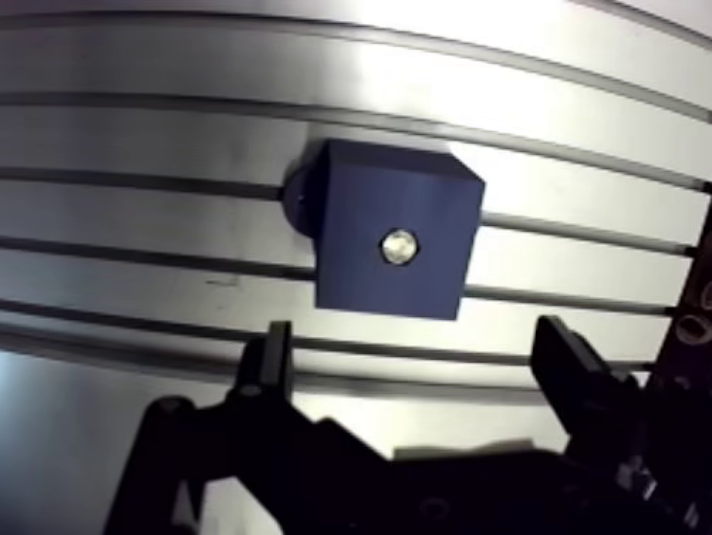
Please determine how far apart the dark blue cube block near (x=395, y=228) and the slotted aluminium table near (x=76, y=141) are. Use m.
About 0.201 m
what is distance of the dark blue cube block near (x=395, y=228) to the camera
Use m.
About 0.258 m
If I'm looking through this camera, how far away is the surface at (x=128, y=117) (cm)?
About 29.3 cm
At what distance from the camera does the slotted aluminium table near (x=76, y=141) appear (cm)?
About 29.6 cm
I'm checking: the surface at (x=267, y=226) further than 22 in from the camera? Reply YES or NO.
NO
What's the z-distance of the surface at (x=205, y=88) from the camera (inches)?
About 11.5 in
